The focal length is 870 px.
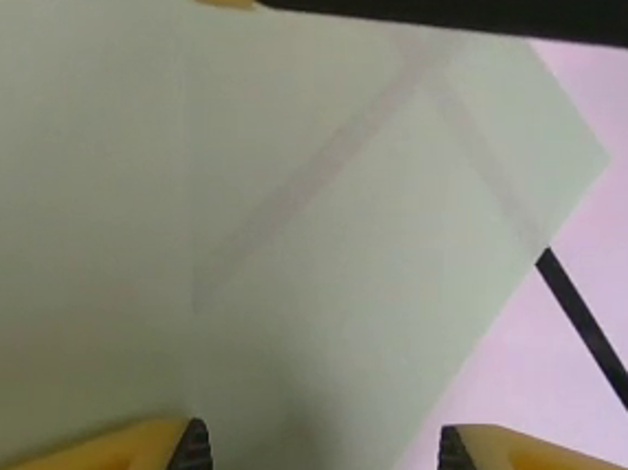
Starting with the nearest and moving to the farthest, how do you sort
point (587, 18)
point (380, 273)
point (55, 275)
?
1. point (587, 18)
2. point (55, 275)
3. point (380, 273)

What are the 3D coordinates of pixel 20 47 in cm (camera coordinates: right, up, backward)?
(-3.0, 1.9, -8.7)

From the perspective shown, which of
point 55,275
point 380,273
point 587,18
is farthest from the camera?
point 380,273

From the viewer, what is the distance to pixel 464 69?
0.386 feet

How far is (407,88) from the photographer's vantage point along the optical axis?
0.11m

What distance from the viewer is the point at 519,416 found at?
0.12 metres

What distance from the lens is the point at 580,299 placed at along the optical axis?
0.430 ft

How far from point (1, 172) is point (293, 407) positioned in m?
0.04

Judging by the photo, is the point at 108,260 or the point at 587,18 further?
the point at 108,260

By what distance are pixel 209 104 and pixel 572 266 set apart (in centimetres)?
6.3

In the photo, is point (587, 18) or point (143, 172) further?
point (143, 172)

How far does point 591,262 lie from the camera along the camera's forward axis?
0.13 meters

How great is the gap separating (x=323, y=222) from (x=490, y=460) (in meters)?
0.04

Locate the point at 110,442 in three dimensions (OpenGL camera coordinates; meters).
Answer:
(-0.019, -0.020, -0.085)

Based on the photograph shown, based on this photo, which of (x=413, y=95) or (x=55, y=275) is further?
(x=413, y=95)

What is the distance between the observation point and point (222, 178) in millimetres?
99

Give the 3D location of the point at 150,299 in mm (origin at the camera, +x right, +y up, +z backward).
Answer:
(-18, -7, -96)

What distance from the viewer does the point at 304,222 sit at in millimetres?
105

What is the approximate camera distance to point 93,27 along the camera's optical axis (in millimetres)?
91

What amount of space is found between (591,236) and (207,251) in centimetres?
6.3

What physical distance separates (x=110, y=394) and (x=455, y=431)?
0.118 feet

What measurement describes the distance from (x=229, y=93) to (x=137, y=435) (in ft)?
0.13

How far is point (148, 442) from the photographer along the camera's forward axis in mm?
86
